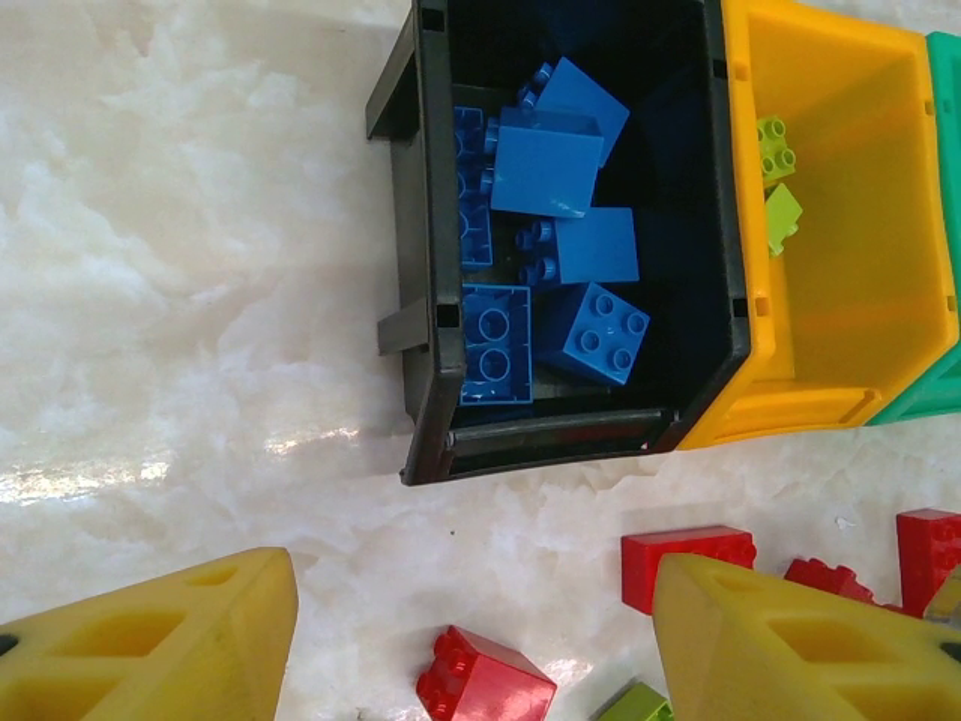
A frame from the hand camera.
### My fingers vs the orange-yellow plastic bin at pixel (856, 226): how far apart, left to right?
Right 0.188 metres

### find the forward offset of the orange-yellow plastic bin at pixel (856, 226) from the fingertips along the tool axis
About 0.221 metres

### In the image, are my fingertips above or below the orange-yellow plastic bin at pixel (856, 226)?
Below

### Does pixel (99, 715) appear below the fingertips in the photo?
Yes

